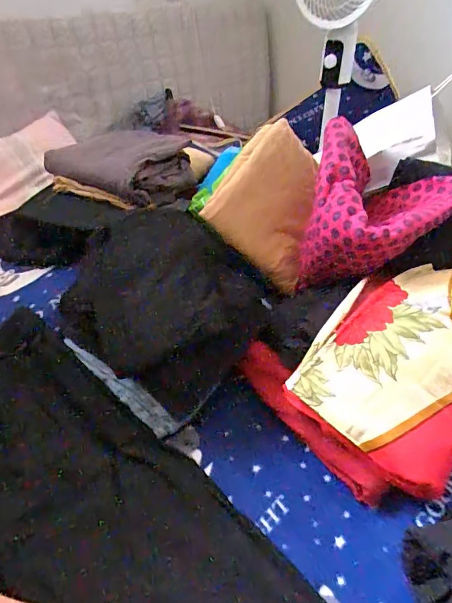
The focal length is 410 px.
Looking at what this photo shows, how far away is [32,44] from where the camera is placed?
1308 millimetres

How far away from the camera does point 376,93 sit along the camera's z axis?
1.344m

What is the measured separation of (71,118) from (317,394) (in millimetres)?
1320

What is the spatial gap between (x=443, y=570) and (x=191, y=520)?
0.299 meters

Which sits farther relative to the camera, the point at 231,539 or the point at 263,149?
the point at 263,149

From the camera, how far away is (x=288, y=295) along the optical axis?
28.99 inches

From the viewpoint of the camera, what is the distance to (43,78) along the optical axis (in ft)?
4.470

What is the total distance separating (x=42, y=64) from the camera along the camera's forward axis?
1.339 m

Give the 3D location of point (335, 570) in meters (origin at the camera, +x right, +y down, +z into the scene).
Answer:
(0.129, 0.317, 0.481)

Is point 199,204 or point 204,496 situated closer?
point 204,496

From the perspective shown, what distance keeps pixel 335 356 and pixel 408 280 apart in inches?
9.12

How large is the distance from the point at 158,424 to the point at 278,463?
7.20 inches

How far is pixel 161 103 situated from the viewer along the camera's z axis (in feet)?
5.204

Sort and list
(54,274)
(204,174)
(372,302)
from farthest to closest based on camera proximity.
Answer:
(204,174) > (54,274) > (372,302)

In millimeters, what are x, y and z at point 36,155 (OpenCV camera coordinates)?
(-546, -420, 1178)

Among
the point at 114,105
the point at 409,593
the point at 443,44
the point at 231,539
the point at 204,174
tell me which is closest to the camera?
the point at 409,593

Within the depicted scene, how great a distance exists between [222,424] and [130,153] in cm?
58.3

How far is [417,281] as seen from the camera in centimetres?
69.5

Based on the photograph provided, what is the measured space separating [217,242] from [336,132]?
11.52 inches

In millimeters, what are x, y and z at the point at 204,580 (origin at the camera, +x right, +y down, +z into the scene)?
(-26, 336, 493)

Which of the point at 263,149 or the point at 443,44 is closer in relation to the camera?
the point at 263,149

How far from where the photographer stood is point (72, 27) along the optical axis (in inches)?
50.01

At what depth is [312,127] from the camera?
57.59 inches
